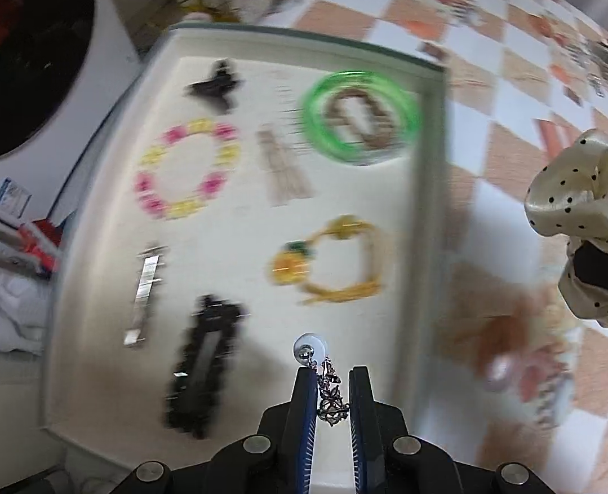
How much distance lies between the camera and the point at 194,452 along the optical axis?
170 mm

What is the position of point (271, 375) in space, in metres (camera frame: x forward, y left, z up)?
(0.185, 0.019, -0.071)

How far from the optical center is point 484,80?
0.27 m

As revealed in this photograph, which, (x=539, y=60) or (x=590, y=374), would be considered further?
(x=539, y=60)

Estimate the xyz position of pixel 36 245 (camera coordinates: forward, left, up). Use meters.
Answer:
(0.573, 0.562, 0.024)

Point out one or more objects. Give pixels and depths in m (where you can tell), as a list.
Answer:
- long black clip (204, 366): 0.179 m
- green bangle (362, 118)
- scrunchie (584, 191): 0.109 m
- yellow bracelet (331, 267)
- small silver dangling earring (329, 400): 0.124 m
- white tray (435, 185): 0.199 m

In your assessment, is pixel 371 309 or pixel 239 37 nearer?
pixel 371 309

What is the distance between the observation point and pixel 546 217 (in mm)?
121

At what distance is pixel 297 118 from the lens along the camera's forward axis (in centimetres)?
23.1

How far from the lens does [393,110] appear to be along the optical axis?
0.24 metres

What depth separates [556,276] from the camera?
8.44 inches

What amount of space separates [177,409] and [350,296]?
120 mm

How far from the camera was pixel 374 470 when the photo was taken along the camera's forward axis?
0.07 m

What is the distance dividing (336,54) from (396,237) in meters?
0.14

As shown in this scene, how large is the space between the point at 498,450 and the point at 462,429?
3.7 centimetres

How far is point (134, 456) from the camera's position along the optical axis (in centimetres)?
15.6

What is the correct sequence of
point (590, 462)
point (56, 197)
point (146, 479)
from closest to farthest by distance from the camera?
1. point (146, 479)
2. point (590, 462)
3. point (56, 197)

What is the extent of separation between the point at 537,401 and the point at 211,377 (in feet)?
0.72
